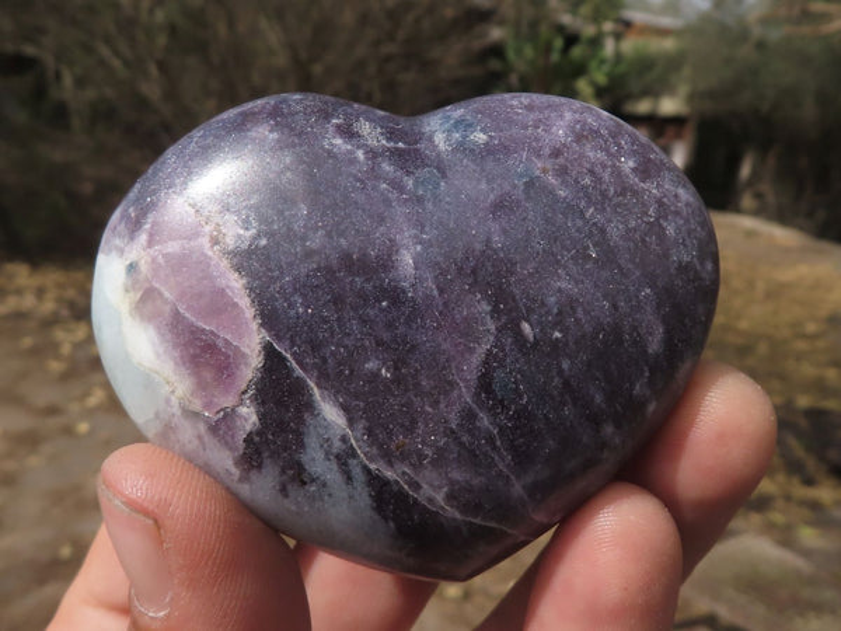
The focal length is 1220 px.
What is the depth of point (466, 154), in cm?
15.6
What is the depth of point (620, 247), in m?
0.154
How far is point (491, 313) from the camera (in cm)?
14.9
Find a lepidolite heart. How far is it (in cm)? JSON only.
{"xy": [408, 317], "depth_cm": 14.8}
